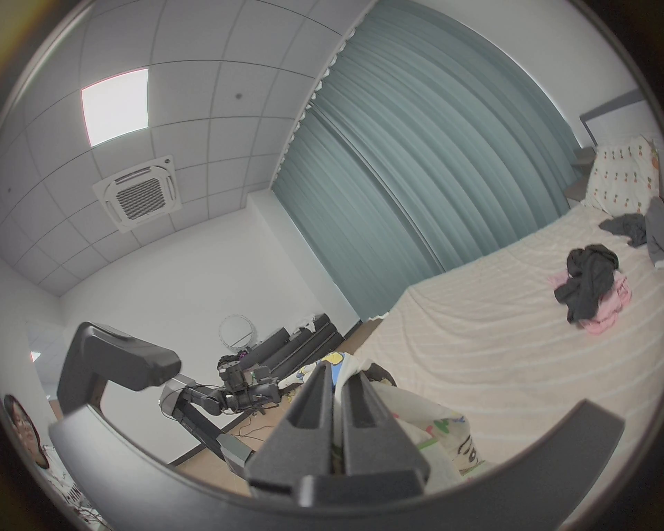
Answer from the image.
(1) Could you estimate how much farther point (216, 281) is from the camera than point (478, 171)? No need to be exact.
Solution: Looks like 1.3 m.
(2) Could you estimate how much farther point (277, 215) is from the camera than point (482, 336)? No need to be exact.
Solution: Looks like 2.4 m.
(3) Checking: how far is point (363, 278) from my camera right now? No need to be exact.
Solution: Maybe 2.5 m.
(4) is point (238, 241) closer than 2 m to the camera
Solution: no
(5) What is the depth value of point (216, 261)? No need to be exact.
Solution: Maybe 2.5 m.
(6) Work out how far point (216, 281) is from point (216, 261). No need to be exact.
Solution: About 0.3 m.
